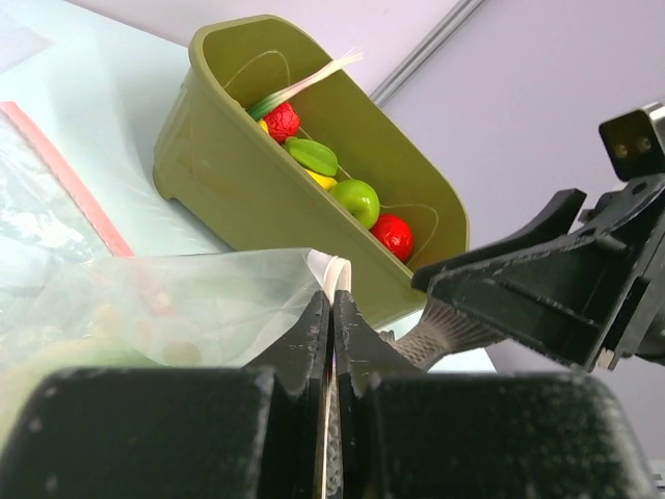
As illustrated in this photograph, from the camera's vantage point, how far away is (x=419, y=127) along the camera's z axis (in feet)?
2.98

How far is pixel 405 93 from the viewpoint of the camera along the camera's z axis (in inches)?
36.53

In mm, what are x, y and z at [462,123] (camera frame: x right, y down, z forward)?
(276, -259, 838)

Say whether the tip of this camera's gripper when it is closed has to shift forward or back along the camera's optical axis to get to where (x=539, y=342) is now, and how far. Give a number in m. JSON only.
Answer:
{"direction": "forward", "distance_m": 0.046}

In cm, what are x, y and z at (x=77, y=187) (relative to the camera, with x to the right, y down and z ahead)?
(-24.3, -5.8, 39.0)

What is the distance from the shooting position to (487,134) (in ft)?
2.64

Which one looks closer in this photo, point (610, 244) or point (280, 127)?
point (610, 244)

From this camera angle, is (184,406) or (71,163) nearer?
(184,406)

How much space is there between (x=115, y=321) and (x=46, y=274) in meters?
0.08

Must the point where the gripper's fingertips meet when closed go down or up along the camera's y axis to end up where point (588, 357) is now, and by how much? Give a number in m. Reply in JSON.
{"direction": "down", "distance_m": 0.033}

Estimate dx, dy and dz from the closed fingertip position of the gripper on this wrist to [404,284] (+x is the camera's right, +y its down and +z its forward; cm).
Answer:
(7.5, 1.8, 25.0)

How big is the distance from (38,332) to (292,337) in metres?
0.29

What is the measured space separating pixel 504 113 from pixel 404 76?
24.9 cm

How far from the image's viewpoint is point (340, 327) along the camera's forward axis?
107 mm

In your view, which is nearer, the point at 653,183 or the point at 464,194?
the point at 653,183

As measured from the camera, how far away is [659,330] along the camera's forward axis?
193 millimetres

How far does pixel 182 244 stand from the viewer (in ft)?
1.43

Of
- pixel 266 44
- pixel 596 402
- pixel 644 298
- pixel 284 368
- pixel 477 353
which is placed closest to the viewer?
pixel 596 402

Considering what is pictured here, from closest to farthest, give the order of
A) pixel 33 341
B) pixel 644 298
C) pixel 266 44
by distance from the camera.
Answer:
pixel 644 298
pixel 33 341
pixel 266 44

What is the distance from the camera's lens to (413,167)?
2.021 feet

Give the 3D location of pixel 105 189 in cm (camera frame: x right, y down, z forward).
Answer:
(-22.7, -5.9, 41.1)

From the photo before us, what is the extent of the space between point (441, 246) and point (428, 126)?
1.351ft

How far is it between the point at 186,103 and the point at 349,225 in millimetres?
187

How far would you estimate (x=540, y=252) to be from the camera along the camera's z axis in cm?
19.5

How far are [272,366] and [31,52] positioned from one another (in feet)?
1.74

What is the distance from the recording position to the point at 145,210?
0.43 metres

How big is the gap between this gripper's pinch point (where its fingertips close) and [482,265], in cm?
9.4
